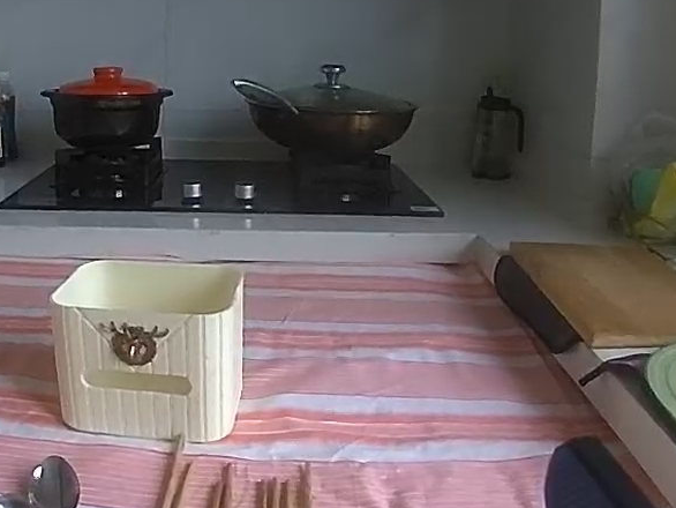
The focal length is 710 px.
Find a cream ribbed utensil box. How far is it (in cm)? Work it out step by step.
Location: (150, 338)
Edge pixels: (56, 350), (242, 352)
Size in the image = √((242 − 56)² + (352 − 350)²) = 186 px
Actual size ≈ 16.2 cm
Distance = focal length × actual size ÷ size in the image = 710 × 16.2 ÷ 186 = 61.8 cm
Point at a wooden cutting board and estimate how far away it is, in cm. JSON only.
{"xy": [618, 292], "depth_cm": 75.6}
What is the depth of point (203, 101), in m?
1.582
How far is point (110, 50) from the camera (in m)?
1.554
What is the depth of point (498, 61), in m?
1.545
